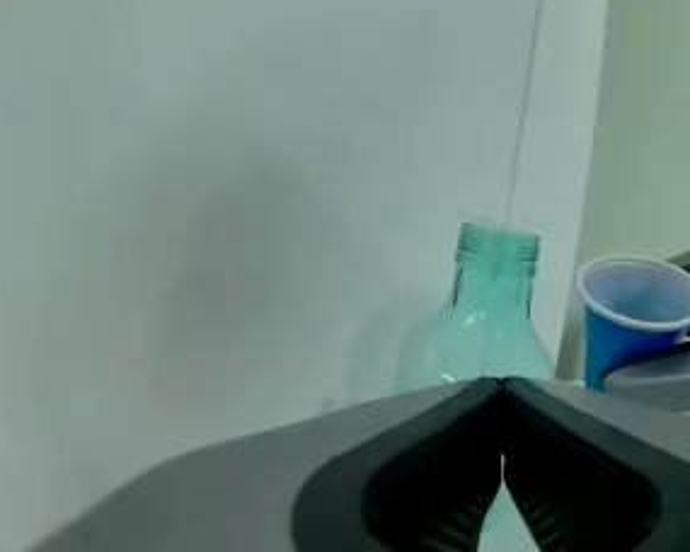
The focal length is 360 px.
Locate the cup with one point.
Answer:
[642,313]

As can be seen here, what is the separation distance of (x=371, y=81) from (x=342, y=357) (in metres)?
0.29

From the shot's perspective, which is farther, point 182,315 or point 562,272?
point 182,315

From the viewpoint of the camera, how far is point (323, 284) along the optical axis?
39.0cm

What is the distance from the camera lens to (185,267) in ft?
1.31

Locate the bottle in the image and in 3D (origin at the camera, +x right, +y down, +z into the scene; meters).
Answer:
(492, 303), at (0.101, 0.022, 0.246)

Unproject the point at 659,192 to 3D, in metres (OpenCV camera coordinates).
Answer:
(0.578, -0.140, 0.499)

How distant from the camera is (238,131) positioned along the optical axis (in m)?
0.37

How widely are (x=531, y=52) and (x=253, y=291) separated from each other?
396 millimetres

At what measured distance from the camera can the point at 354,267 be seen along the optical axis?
384 mm

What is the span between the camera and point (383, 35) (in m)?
0.33

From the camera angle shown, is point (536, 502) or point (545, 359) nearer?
point (536, 502)

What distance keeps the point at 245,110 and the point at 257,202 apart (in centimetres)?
9.2

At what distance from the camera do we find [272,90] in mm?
355

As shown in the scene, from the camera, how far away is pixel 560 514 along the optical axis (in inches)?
3.07

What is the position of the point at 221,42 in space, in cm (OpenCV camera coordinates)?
(-14.4, -22.7, 35.0)

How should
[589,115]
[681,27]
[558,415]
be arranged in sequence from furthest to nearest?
[681,27] → [589,115] → [558,415]

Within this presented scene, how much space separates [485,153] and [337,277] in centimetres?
19.9

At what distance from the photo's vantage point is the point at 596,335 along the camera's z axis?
0.509 feet
